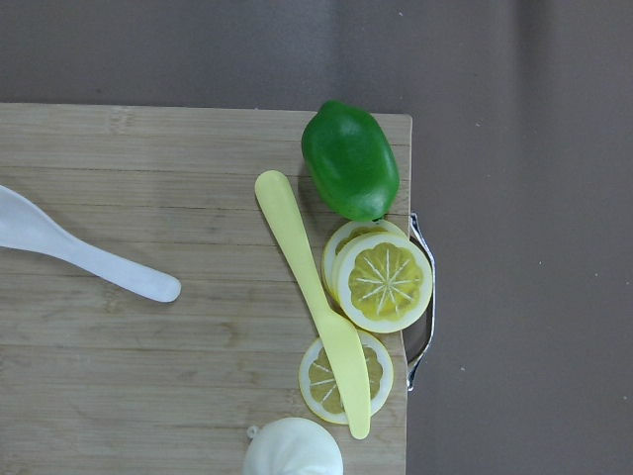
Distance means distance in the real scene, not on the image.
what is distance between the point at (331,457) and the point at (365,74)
around 0.243 m
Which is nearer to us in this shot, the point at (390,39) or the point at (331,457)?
the point at (331,457)
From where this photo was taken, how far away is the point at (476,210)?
around 0.309 m
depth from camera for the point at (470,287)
around 0.308 m
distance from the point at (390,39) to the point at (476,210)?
around 0.130 m
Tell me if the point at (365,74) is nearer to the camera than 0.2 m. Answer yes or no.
no
